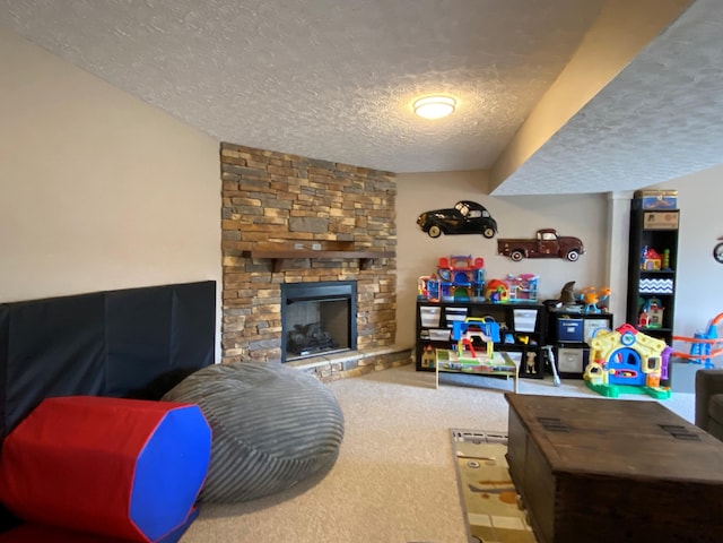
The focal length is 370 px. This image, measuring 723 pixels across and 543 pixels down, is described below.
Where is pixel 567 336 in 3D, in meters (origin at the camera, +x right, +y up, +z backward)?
(2.07, -0.65, -3.70)

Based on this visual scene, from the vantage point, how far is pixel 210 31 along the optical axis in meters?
1.54

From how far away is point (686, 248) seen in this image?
3.69 metres

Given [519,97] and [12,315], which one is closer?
[12,315]

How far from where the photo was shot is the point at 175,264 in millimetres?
2609

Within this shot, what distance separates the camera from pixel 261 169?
3.28 metres

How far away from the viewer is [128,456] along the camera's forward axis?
134 cm

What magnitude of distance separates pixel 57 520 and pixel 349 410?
1.87 m

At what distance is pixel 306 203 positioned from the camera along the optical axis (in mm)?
3578

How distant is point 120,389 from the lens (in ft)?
6.69

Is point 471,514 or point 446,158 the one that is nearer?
point 471,514

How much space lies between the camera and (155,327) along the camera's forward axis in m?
2.27

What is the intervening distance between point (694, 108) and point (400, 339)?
3218mm

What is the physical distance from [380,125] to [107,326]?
2.11 meters

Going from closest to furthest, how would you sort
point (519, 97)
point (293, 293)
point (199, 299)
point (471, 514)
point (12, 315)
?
point (12, 315) → point (471, 514) → point (519, 97) → point (199, 299) → point (293, 293)

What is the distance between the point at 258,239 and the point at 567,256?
323 centimetres

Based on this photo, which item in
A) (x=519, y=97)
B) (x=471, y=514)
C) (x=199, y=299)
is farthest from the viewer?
(x=199, y=299)

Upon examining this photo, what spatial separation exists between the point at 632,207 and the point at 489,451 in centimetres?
297

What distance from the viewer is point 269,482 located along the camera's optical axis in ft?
6.03

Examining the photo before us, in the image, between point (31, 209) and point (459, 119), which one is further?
point (459, 119)

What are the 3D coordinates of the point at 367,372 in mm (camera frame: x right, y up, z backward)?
(65, -1062, -3863)

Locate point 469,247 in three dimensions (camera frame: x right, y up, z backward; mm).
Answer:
(1217, 274, -4148)

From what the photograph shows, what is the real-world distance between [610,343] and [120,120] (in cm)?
422
